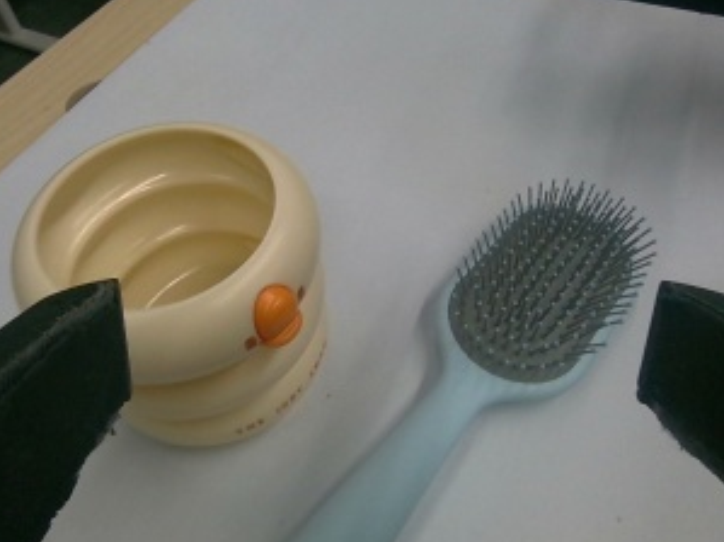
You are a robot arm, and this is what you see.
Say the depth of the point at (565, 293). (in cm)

23.6 centimeters

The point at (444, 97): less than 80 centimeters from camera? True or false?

true

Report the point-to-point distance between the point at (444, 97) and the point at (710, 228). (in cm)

17.6 centimeters

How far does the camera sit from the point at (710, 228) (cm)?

29.8 centimeters

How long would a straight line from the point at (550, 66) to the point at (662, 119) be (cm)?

8.3 centimeters

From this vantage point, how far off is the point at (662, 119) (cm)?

34.7 centimeters

